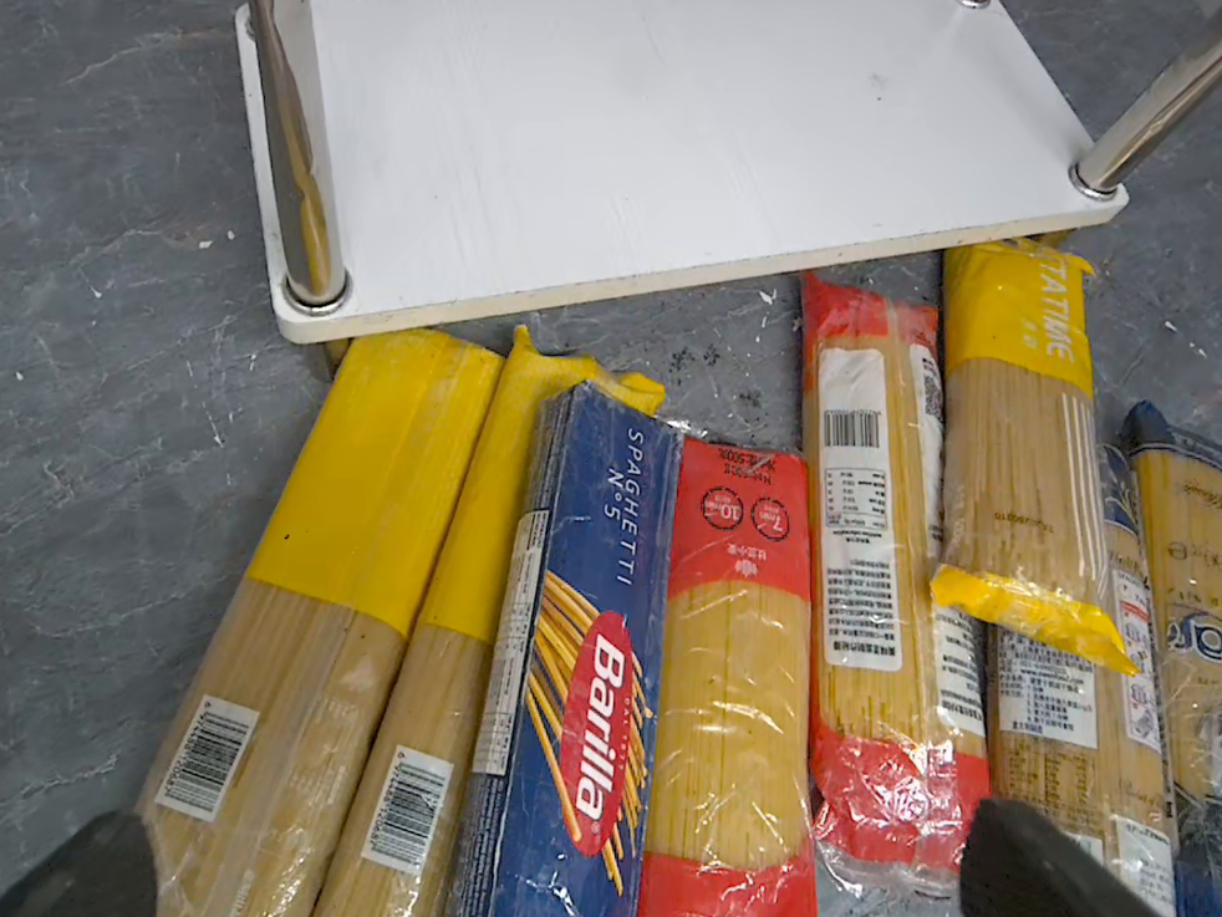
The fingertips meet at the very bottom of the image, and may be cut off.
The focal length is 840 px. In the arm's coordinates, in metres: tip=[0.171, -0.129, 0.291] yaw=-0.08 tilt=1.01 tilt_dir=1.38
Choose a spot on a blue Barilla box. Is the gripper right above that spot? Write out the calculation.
Blue Barilla box: pixel (573, 718)
Where the gripper would land: (444, 908)
Gap right in the image: about 0.045 m
Gap up in the image: about 0.058 m
Image right, in the arm's axes = (cos(yaw), sin(yaw)) = (cos(-0.08), sin(-0.08)) = (0.997, -0.080)
Image up, in the arm's axes = (-sin(yaw), cos(yaw)) = (0.080, 0.997)
Move = gap right * image right + gap up * image up = 0.045 * (0.997, -0.080) + 0.058 * (0.080, 0.997) = (0.050, 0.054) m
Target = tip + move = (0.171, -0.129) + (0.050, 0.054) = (0.221, -0.075) m
Distance to move = sqrt(0.050^2 + 0.054^2) = 0.074 m
Lined up (within 0.02 m)? 0.074 >= 0.02, so no
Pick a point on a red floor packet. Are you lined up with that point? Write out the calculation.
Red floor packet: pixel (741, 718)
Where the gripper would land: (444, 908)
Gap right in the image: about 0.123 m
Gap up in the image: about 0.065 m
Image right, in the arm's axes = (cos(yaw), sin(yaw)) = (cos(-0.08), sin(-0.08)) = (0.997, -0.080)
Image up, in the arm's axes = (-sin(yaw), cos(yaw)) = (0.080, 0.997)
Move = gap right * image right + gap up * image up = 0.123 * (0.997, -0.080) + 0.065 * (0.080, 0.997) = (0.128, 0.055) m
Target = tip + move = (0.171, -0.129) + (0.128, 0.055) = (0.299, -0.074) m
Distance to move = sqrt(0.128^2 + 0.055^2) = 0.139 m
Lined up (within 0.02 m)? 0.139 >= 0.02, so no
